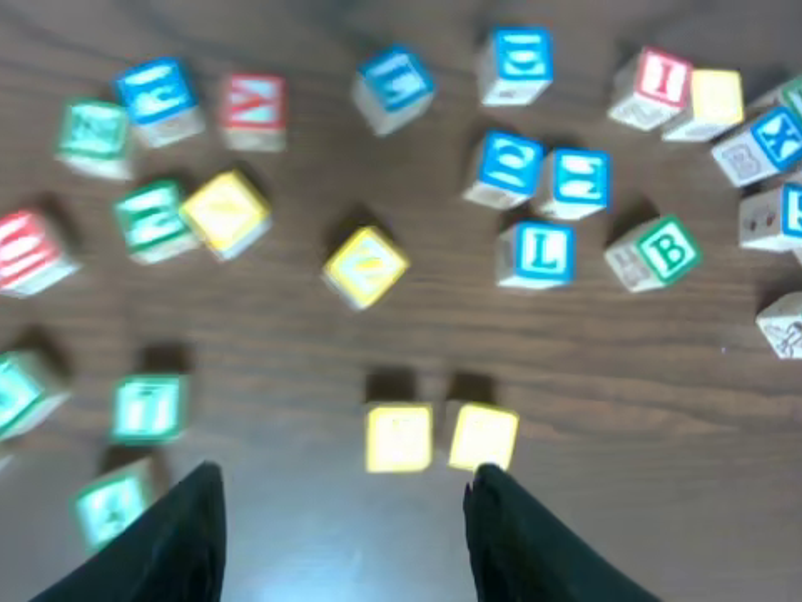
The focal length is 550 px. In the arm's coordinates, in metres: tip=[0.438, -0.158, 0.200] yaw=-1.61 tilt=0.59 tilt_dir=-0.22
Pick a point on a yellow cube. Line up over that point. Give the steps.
Yellow cube: at (366, 266)
Where the gripper would land: (294, 409)
Gap right in the image ≈ 0.033 m
Gap up in the image ≈ 0.073 m
Image right, in the arm's axes = (cos(yaw), sin(yaw)) = (cos(-1.61), sin(-1.61)) = (-0.039, -0.999)
Image up, in the arm's axes = (-sin(yaw), cos(yaw)) = (0.999, -0.039)
Move = gap right × image right + gap up × image up = 0.033 × (-0.039, -0.999) + 0.073 × (0.999, -0.039) = (0.072, -0.036) m
Goal = tip + move = (0.438, -0.158) + (0.072, -0.036) = (0.510, -0.194) m
Distance to move = √(0.072² + (-0.036)²) = 0.080 m
Lined up before the move (within 0.02 m)? 0.080 ≥ 0.02, so no
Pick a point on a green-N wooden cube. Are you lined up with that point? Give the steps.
Green-N wooden cube: at (159, 234)
Where the gripper would land: (294, 409)
Gap right in the image ≈ -0.070 m
Gap up in the image ≈ 0.086 m
Image right, in the arm's axes = (cos(yaw), sin(yaw)) = (cos(-1.61), sin(-1.61)) = (-0.039, -0.999)
Image up, in the arm's axes = (-sin(yaw), cos(yaw)) = (0.999, -0.039)
Move = gap right × image right + gap up × image up = -0.070 × (-0.039, -0.999) + 0.086 × (0.999, -0.039) = (0.089, 0.067) m
Goal = tip + move = (0.438, -0.158) + (0.089, 0.067) = (0.527, -0.091) m
Distance to move = √(0.089² + 0.067²) = 0.111 m
Lined up (within 0.02 m)? 0.111 ≥ 0.02, so no
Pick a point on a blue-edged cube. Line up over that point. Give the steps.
Blue-edged cube: at (393, 82)
Where the gripper would land: (294, 409)
Gap right in the image ≈ 0.046 m
Gap up in the image ≈ 0.173 m
Image right, in the arm's axes = (cos(yaw), sin(yaw)) = (cos(-1.61), sin(-1.61)) = (-0.039, -0.999)
Image up, in the arm's axes = (-sin(yaw), cos(yaw)) = (0.999, -0.039)
Move = gap right × image right + gap up × image up = 0.046 × (-0.039, -0.999) + 0.173 × (0.999, -0.039) = (0.171, -0.053) m
Goal = tip + move = (0.438, -0.158) + (0.171, -0.053) = (0.609, -0.211) m
Distance to move = √(0.171² + (-0.053)²) = 0.179 m
Lined up before the move (within 0.02 m)? 0.179 ≥ 0.02, so no
